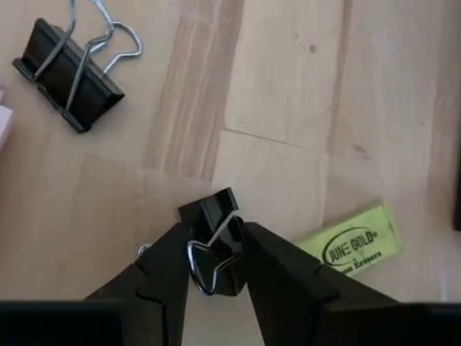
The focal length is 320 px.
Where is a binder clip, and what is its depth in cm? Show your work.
Location: (57, 66)
Edge pixels: (52, 25), (121, 98)
Apparent size = sqrt((121 - 52)**2 + (98 - 25)**2) = 100 px
Actual size ~ 3.5 cm
Depth = focal length * actual size / apparent size = 320 * 3.5 / 100 = 11.2 cm
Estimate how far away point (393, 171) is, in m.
0.137
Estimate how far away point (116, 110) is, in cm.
12.0
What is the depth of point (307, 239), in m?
0.127
